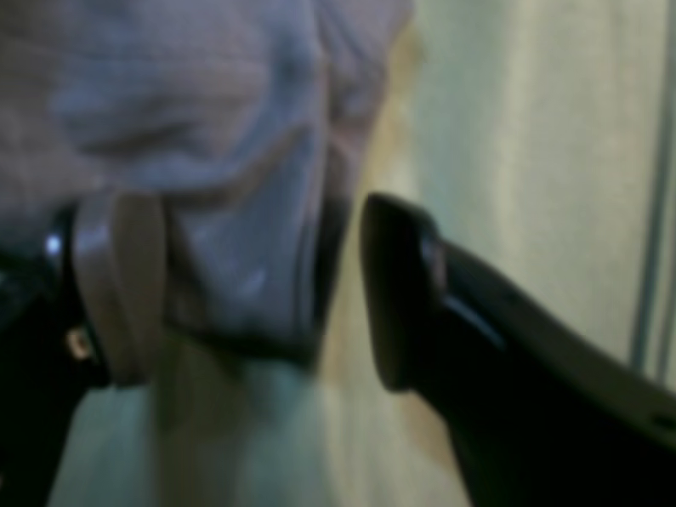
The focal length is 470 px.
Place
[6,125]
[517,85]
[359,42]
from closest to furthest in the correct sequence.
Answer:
[6,125], [359,42], [517,85]

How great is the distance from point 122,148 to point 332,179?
0.05m

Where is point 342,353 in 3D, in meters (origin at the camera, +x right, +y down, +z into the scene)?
(0.001, 0.027, 0.128)

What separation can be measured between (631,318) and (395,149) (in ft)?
0.29

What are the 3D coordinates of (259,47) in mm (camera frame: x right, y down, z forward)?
(-18, -48, 107)

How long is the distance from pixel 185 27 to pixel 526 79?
0.329 ft

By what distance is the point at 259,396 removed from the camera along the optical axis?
0.398 feet

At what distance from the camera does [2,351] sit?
62 millimetres

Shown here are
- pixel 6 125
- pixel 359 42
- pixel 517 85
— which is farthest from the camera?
pixel 517 85

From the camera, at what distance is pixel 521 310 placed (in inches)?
3.02

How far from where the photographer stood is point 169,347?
0.357 feet

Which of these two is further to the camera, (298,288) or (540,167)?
(540,167)

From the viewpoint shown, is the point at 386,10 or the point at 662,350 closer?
the point at 386,10

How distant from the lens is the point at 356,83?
0.382 feet

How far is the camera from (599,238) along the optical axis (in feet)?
0.50

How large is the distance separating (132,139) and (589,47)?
0.14 m

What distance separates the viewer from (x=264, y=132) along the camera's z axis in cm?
10.6

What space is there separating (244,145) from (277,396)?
65 millimetres

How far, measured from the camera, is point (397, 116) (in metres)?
0.13

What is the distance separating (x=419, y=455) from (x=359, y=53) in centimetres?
10.7

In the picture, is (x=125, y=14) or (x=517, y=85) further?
(x=517, y=85)

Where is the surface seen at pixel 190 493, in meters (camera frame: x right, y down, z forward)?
(-0.038, 0.062, 0.114)

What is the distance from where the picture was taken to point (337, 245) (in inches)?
4.44
